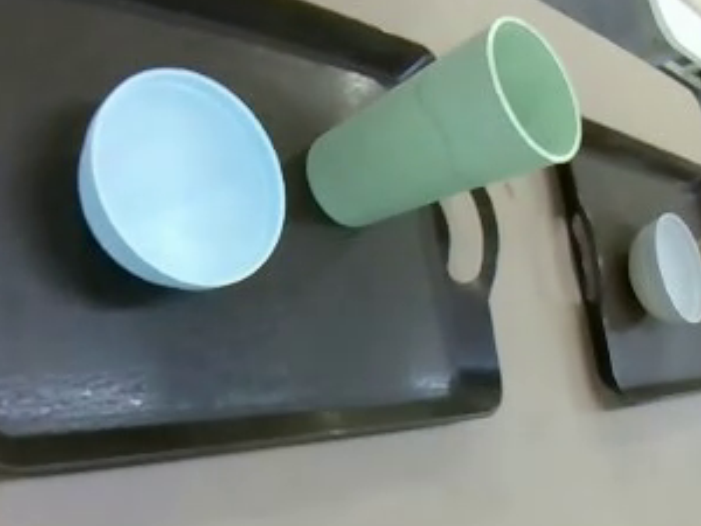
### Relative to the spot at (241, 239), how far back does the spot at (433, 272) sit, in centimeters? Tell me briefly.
by 22.4 centimeters

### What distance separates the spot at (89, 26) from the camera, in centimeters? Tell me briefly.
Its depth is about 48.0 centimeters.

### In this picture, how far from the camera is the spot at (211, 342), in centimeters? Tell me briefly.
It's roughly 49.6 centimeters from the lens.

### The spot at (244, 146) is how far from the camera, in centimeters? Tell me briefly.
47.9 centimeters from the camera.

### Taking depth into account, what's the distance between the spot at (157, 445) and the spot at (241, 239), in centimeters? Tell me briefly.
It comes to 12.0 centimeters.

